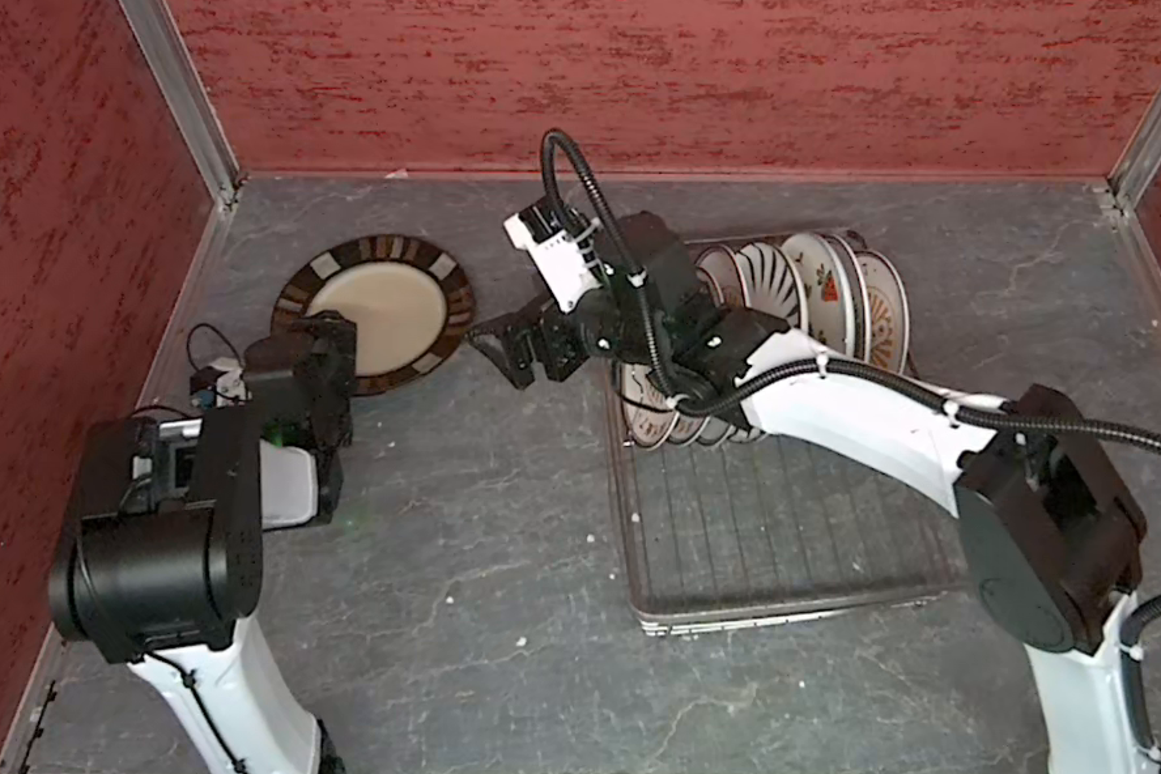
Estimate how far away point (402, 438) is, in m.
1.003
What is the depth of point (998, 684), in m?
0.843
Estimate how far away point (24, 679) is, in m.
0.889
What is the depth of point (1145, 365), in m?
1.075
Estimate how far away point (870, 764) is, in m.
0.800
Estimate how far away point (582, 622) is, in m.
0.877
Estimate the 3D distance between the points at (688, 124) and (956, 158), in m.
0.366
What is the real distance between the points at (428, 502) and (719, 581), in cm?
30.0
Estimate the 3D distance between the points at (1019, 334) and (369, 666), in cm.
78.2
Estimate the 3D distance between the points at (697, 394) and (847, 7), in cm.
59.4
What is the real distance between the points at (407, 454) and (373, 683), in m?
0.230
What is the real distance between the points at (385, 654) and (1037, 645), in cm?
56.5
